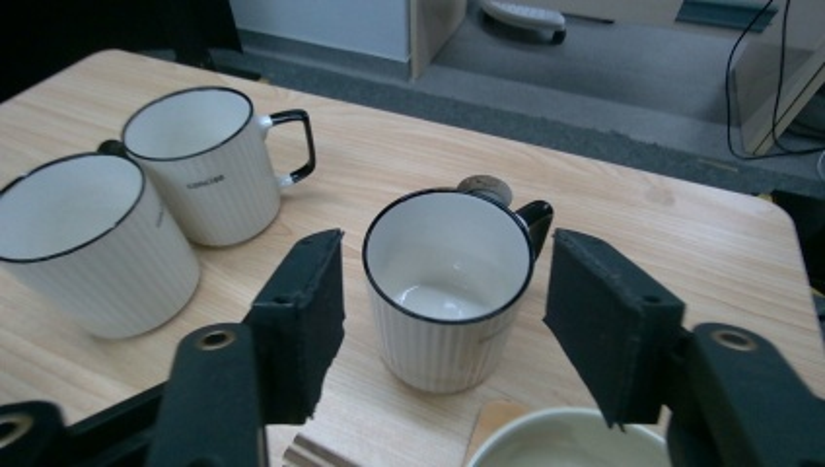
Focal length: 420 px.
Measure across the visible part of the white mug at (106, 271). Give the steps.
Physical span ≈ 12.0 cm
Endpoints: (40, 168), (145, 330)
Apparent span = √((145 - 40)² + (330 - 168)²) = 193 px
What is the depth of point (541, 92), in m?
1.560
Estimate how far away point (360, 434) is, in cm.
24.8
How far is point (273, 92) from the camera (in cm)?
48.9
